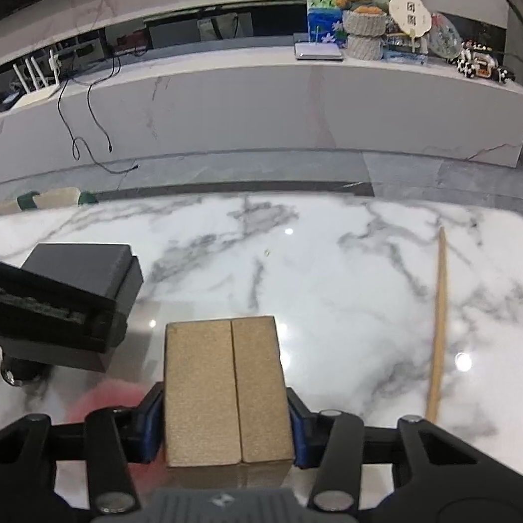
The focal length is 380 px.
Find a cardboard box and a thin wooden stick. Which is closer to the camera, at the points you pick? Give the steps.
Cardboard box: at (227, 416), depth ≈ 11.0 cm
Thin wooden stick: at (440, 335), depth ≈ 21.5 cm
Comparison: 11.0 < 21.5
Closer to the camera: cardboard box
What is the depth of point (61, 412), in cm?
22.1
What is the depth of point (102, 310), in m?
0.122
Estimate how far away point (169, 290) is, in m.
0.275
